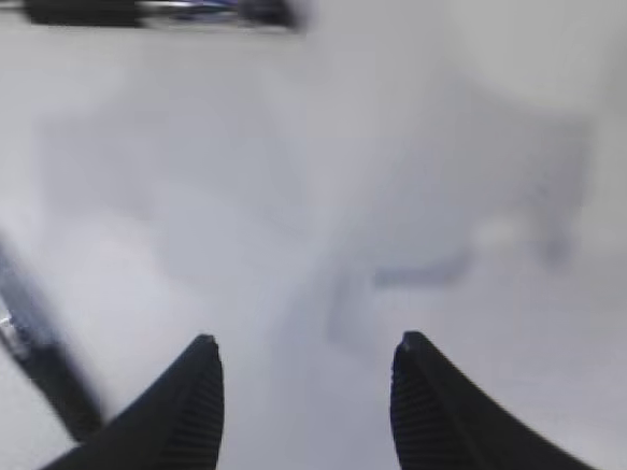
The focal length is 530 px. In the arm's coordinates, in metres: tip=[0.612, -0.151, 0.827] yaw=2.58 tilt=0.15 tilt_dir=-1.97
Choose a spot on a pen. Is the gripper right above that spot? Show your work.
Pen: at (6, 301)
Going straight down, the gripper lands at: (303, 295)
Offset right in the picture ≈ -0.085 m
Offset up in the picture ≈ -0.002 m
Picture right, in the arm's axes = (cos(yaw), sin(yaw)) = (cos(2.58), sin(2.58)) = (-0.846, 0.533)
Picture up, in the arm's axes = (-sin(yaw), cos(yaw)) = (-0.533, -0.846)
Move = offset right × picture right + offset up × picture up = -0.085 × (-0.846, 0.533) + (-0.002) × (-0.533, -0.846) = (0.073, -0.044) m
New position = tip + move = (0.612, -0.151) + (0.073, -0.044) = (0.685, -0.195) m
Length of the move = √(0.073² + (-0.044)²) = 0.085 m
Lined up (within 0.02 m)? 0.085 ≥ 0.02, so no
